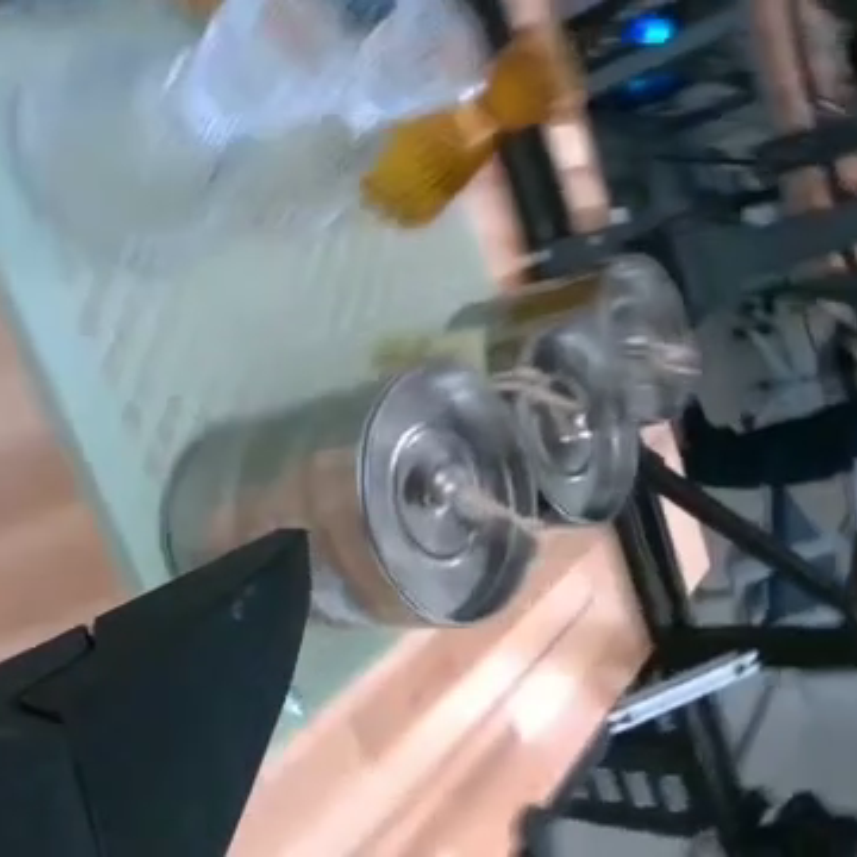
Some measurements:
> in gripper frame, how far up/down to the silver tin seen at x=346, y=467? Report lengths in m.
0.026 m down.
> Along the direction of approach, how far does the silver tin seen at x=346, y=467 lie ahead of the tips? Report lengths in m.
About 0.102 m.
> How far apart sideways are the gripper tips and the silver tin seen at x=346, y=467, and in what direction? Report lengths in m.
0.058 m to the left.
